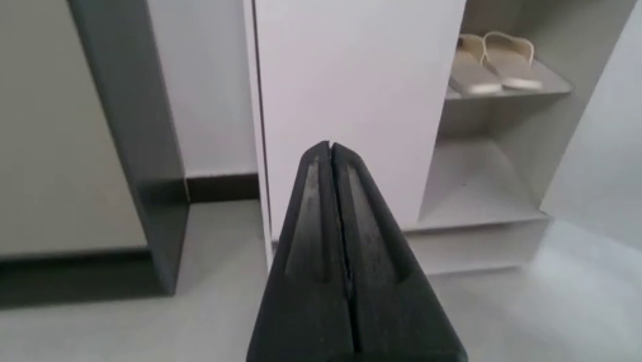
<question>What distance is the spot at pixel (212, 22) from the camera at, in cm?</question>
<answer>62.3 centimeters</answer>
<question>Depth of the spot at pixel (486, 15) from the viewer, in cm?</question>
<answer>68.3 centimeters</answer>
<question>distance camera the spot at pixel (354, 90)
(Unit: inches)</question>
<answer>18.3 inches</answer>
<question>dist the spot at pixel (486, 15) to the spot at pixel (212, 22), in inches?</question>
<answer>17.2 inches</answer>
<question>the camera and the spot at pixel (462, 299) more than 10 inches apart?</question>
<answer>yes</answer>
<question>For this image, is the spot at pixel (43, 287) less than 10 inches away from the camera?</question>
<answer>no</answer>
